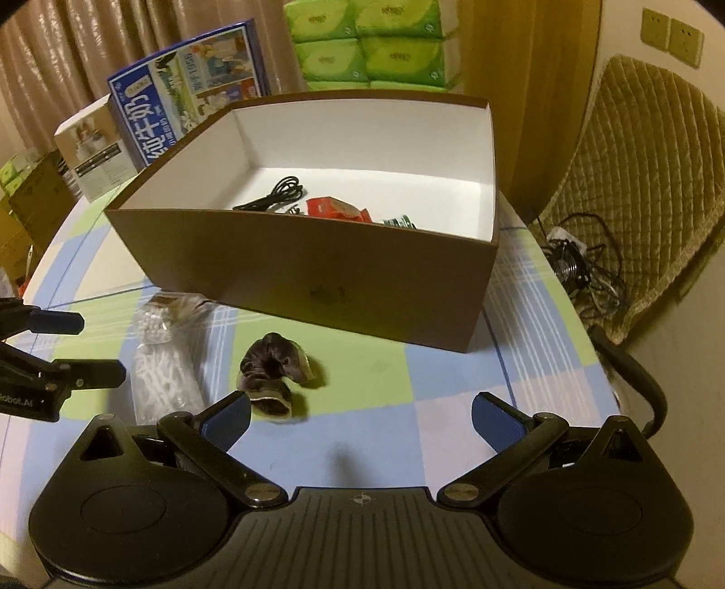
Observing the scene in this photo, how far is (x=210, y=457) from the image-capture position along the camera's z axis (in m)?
0.067

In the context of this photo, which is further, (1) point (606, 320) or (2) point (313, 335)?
(1) point (606, 320)

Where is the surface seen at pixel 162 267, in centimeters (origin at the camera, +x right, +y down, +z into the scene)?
(-20.0, -4.6, 29.5)

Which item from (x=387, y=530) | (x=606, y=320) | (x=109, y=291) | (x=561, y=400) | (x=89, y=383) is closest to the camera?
(x=387, y=530)

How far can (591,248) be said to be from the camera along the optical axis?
2.189 feet

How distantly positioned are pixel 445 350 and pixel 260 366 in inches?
5.65

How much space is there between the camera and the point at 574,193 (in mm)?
698

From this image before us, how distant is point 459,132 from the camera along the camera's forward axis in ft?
1.109

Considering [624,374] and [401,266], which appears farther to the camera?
[624,374]

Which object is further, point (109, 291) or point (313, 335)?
point (109, 291)

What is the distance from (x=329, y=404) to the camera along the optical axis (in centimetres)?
24.8

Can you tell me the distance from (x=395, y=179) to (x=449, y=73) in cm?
19.8

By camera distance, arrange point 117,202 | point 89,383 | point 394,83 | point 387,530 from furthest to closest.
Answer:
1. point 394,83
2. point 117,202
3. point 89,383
4. point 387,530

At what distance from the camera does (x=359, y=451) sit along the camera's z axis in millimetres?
224

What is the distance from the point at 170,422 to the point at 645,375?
37.2 centimetres

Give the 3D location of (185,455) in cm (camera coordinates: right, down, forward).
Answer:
(-4.2, 3.3, 6.7)

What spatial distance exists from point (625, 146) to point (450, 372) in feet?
2.202

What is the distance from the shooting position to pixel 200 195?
379mm

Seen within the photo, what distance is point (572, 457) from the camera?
2.96 inches

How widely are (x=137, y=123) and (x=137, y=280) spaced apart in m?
0.363

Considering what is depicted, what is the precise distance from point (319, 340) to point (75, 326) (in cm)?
21.9

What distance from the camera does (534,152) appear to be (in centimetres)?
74.5

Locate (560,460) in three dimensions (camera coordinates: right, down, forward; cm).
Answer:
(5.5, 4.0, 7.5)
